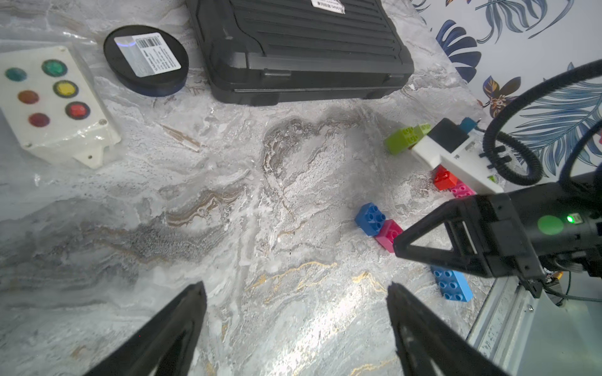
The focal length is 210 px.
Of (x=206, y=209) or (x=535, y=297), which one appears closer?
(x=206, y=209)

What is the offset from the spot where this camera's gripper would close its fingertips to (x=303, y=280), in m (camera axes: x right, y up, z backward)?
(0.008, -0.063, -0.153)

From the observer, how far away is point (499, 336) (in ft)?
1.121

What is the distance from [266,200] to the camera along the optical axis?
10.35 inches

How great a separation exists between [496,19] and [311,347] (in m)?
0.880

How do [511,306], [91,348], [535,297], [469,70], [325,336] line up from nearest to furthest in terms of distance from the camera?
[91,348], [325,336], [511,306], [535,297], [469,70]

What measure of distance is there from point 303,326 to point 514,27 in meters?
0.862

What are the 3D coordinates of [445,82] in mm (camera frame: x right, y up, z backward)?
(413, 245, -581)

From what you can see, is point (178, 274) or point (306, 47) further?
point (306, 47)

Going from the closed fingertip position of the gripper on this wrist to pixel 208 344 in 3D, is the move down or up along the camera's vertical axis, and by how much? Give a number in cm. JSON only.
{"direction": "down", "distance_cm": 9.4}

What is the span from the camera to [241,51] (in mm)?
227

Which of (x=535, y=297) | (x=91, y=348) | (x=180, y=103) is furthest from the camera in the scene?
(x=535, y=297)

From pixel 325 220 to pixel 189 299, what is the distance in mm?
219

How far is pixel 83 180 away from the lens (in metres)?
0.197

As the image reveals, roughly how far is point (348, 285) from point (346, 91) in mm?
273

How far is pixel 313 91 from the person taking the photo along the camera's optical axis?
1.008ft

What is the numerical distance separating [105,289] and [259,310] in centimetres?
13.6

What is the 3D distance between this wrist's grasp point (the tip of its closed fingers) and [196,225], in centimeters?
16.5

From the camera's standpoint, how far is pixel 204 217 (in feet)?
0.748

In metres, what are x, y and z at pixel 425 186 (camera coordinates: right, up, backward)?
(0.241, -0.016, -0.395)

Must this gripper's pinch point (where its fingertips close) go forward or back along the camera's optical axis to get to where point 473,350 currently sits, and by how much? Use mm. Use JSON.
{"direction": "back", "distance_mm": 34}

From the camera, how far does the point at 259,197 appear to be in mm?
260

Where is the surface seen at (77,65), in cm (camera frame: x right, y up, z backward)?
(-20.0, 9.6, -19.2)

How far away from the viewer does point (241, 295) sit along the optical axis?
0.716 ft

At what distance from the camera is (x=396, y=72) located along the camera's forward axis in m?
0.355

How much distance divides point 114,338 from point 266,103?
10.79 inches

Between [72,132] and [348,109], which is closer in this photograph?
[72,132]
